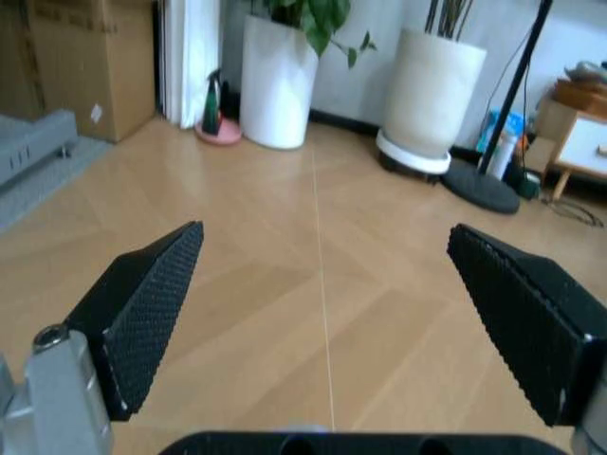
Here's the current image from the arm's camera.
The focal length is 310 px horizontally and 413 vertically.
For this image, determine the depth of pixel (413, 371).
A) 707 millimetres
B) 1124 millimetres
A
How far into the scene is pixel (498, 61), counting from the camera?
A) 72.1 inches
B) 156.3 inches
A
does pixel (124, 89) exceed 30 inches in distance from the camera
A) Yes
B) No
A
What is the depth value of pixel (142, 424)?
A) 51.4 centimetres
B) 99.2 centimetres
A
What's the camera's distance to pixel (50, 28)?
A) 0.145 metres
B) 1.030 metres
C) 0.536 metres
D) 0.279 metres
B
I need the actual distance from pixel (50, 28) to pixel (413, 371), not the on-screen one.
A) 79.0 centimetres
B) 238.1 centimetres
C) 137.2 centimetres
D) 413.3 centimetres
C
